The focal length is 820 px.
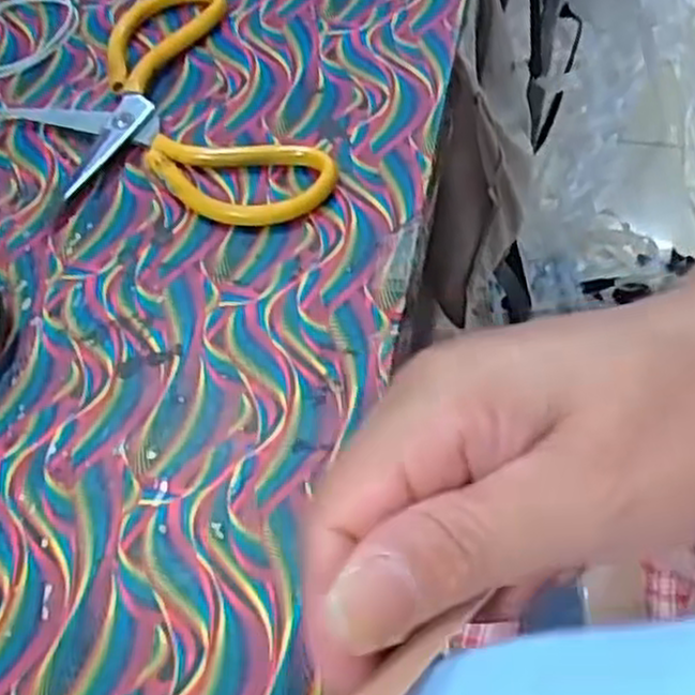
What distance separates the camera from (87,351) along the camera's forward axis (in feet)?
1.218

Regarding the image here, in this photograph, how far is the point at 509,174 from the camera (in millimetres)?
606

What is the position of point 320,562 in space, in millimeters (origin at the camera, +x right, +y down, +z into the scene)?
(-6, 46, 177)

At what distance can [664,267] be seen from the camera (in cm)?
120.8

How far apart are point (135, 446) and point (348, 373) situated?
95 mm

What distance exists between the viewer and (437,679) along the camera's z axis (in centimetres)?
16.9

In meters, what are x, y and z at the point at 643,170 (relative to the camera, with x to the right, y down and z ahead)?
(0.486, -0.291, 1.371)

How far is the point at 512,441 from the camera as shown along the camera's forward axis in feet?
0.580

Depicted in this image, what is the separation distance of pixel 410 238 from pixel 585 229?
37.42 inches

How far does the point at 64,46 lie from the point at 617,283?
2.944ft

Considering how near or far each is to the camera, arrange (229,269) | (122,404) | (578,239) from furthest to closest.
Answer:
(578,239), (229,269), (122,404)

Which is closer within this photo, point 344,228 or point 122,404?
point 122,404

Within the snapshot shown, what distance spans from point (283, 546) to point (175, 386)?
8.9cm

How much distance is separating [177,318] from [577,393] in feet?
0.788

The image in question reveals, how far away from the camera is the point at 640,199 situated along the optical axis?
132.5 cm

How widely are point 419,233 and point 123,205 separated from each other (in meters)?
0.152

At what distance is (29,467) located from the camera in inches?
13.44

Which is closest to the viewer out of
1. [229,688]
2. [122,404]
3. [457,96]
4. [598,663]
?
[598,663]

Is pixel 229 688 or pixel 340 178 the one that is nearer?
pixel 229 688

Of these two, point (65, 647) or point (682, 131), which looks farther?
point (682, 131)

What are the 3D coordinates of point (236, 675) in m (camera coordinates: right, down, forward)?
(-0.040, 0.117, 0.295)

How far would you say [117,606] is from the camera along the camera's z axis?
0.309 meters

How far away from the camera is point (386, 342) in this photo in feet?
1.206
